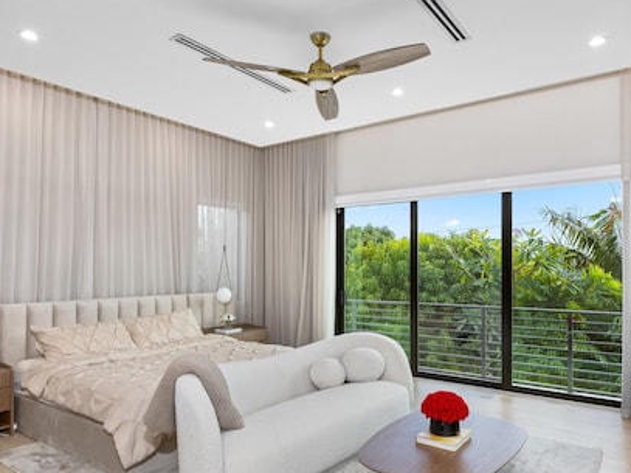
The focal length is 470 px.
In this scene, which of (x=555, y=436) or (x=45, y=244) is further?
(x=45, y=244)

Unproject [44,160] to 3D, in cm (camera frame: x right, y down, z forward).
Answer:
(-248, -68, 446)

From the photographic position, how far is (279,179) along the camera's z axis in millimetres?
6495

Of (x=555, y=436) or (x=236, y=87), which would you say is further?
(x=236, y=87)

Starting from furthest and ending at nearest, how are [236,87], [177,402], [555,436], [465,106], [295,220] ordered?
[295,220], [465,106], [236,87], [555,436], [177,402]

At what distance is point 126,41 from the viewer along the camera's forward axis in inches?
135

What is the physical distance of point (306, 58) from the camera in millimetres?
3679

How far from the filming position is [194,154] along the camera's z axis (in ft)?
19.1

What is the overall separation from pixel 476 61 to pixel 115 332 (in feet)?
12.5

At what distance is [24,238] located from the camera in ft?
14.0

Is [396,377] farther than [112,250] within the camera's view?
No

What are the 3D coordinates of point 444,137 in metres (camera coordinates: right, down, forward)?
(1.41, -1.07, 5.16)

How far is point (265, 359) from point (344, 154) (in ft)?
11.2

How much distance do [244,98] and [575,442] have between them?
13.1 ft

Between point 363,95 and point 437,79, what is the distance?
0.71m

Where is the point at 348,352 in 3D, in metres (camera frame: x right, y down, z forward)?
(0.27, 0.94, 3.70)

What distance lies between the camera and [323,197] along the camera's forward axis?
6.01 m

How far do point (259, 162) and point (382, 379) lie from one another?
394cm

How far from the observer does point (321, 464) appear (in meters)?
2.68

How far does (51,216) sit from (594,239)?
517cm

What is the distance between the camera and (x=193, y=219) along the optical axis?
5.73m

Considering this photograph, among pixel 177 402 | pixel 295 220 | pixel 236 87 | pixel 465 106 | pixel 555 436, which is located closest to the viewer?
pixel 177 402

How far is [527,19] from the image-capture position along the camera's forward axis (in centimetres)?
305
